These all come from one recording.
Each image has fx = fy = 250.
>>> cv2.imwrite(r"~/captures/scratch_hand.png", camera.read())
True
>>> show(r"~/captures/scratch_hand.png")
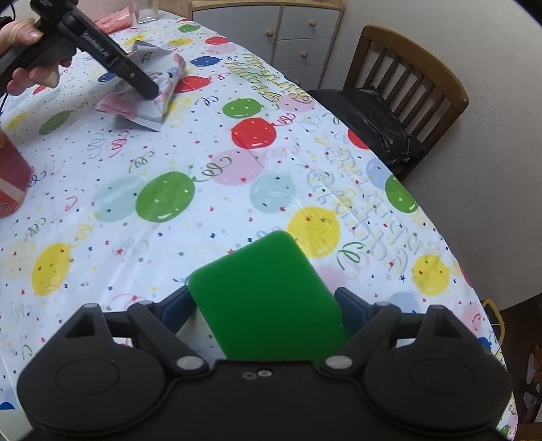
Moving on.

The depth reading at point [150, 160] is 20 cm.
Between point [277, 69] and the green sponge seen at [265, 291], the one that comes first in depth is the green sponge seen at [265, 291].
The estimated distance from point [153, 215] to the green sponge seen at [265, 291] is 10 cm.
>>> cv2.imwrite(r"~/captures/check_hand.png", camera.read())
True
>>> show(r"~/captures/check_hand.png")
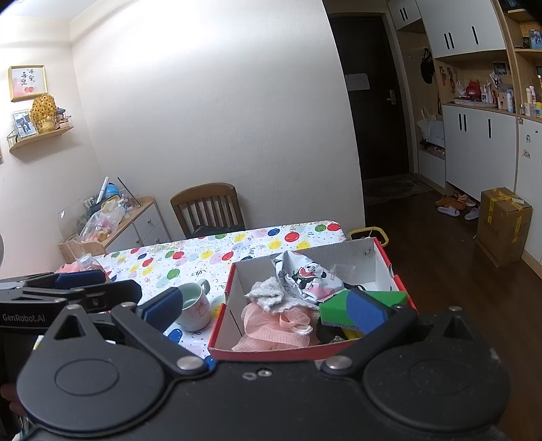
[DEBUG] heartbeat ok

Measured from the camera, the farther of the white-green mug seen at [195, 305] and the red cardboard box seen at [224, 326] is the white-green mug.
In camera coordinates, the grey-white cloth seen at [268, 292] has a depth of 33 cm.
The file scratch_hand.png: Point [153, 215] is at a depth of 17 cm.
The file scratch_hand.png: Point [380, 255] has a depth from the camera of 18 cm.
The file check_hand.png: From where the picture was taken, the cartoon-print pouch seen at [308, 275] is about 37 cm away.
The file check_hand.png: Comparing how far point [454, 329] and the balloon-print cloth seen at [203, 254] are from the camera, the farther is the balloon-print cloth seen at [203, 254].
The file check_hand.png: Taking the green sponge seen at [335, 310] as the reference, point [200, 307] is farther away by 15 cm.
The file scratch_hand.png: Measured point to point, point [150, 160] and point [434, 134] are 73 cm apart.
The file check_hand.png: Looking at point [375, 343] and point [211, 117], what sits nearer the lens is point [375, 343].
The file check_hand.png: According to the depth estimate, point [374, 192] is 249 cm from the camera.
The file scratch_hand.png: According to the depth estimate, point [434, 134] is 57 cm from the camera.
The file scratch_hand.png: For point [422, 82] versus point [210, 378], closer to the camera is point [210, 378].
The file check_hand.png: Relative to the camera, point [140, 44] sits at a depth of 102 cm.
